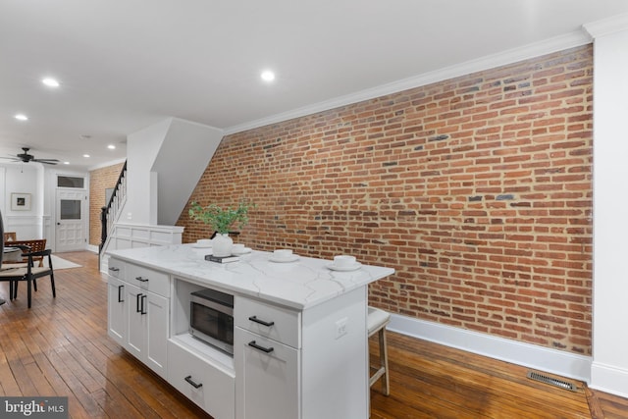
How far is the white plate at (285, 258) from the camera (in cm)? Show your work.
Opposite edges: (268, 259), (298, 258)
Real span ≈ 22.8 cm
Span in pixels = sqrt((298 - 268)^2 + (259 - 258)^2) = 30 px
Focal length ≈ 300 px
Depth = focal length * real span / span in pixels = 300 * 22.8 / 30 = 228.0 cm
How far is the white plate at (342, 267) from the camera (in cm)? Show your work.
Opposite edges: (327, 266), (361, 267)
Real span ≈ 21.6 cm
Span in pixels = sqrt((361 - 327)^2 + (267 - 266)^2) = 34 px
Depth = focal length * real span / span in pixels = 300 * 21.6 / 34 = 190.6 cm
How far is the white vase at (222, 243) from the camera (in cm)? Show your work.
Opposite edges: (222, 233), (222, 257)
Real span ≈ 18.5 cm
Span in pixels = 257 - 233 = 24 px
Depth = focal length * real span / span in pixels = 300 * 18.5 / 24 = 231.2 cm
